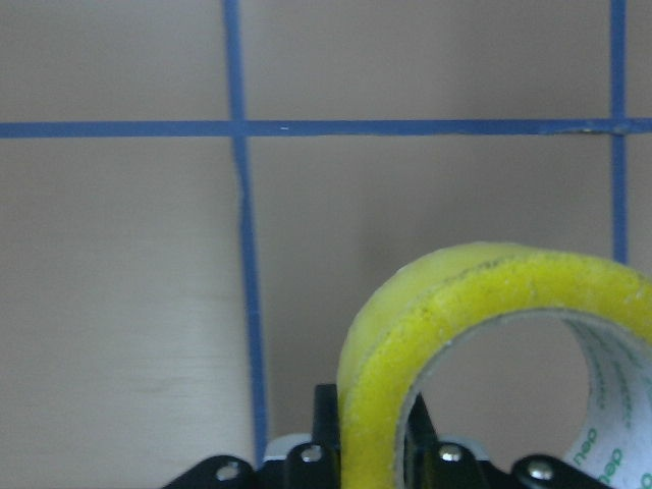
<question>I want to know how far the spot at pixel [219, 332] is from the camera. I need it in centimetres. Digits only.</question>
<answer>31.2</answer>
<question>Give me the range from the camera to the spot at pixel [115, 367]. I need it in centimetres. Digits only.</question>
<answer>31.2</answer>
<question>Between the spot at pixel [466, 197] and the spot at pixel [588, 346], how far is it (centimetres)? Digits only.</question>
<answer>15.2</answer>
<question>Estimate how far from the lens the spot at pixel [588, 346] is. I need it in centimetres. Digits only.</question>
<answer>17.4</answer>
